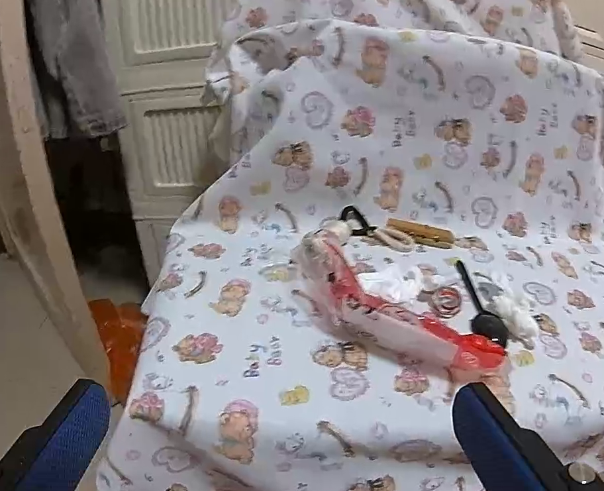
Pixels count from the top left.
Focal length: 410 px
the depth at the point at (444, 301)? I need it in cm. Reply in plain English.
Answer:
It's 30.6 centimeters away.
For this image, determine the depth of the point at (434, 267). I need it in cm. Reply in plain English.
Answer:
35.9 centimeters or so.
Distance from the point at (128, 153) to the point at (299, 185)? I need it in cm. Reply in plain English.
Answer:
The distance is about 43.3 centimeters.
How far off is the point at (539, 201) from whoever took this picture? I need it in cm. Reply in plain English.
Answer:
Maybe 40.5 centimeters.
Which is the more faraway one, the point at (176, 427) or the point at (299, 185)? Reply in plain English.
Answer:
Looks like the point at (299, 185).
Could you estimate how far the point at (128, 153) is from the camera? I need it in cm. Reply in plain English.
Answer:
67.8 centimeters or so.
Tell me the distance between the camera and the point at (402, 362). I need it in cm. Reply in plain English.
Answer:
It's 25.8 centimeters away.
